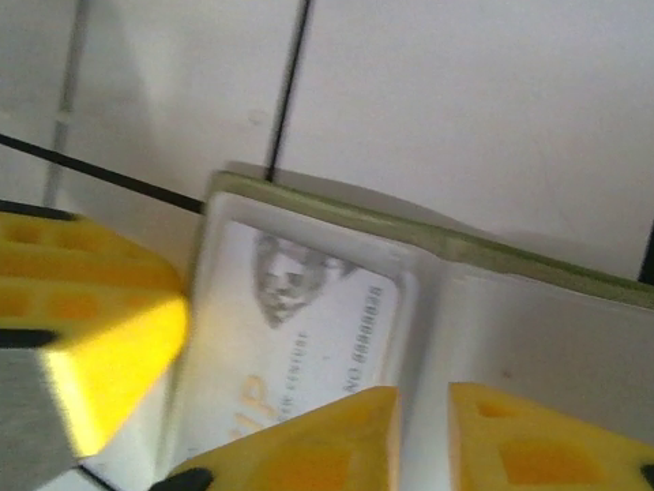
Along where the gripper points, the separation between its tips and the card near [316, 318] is 0.036m.
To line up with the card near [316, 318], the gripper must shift left.
